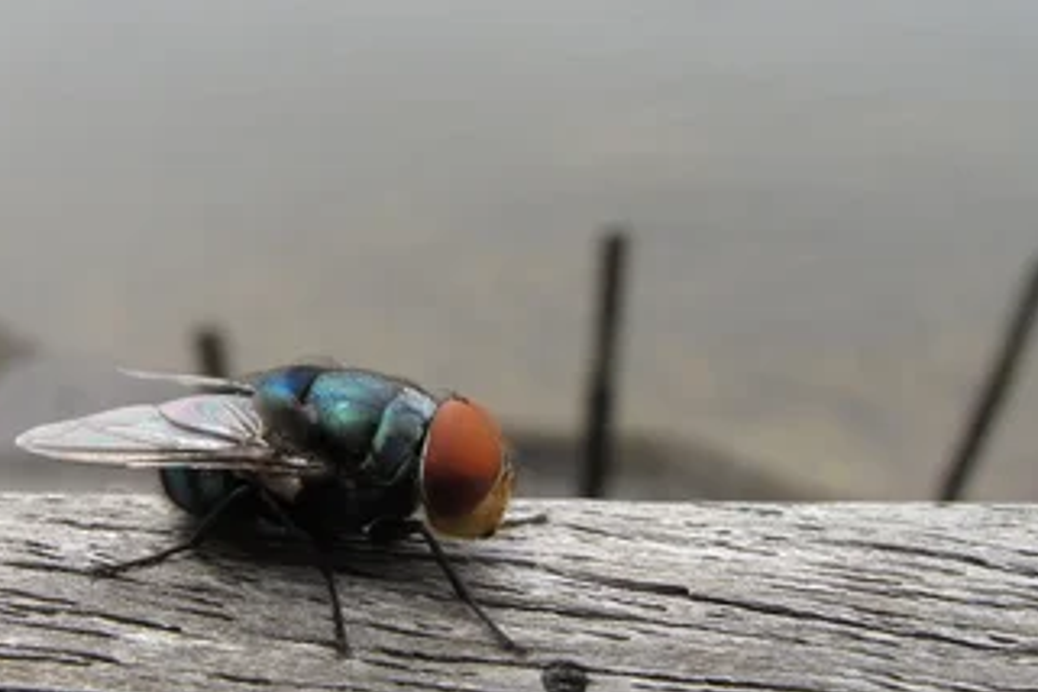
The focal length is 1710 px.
**Question:** What is the real-world size of the fly at <315, 464> at its longest, in inches?
**Answer:** 0.4in

**Question:** How far back from the lens is the fly at <315, 464>, in inches?
**Answer:** 1.5in

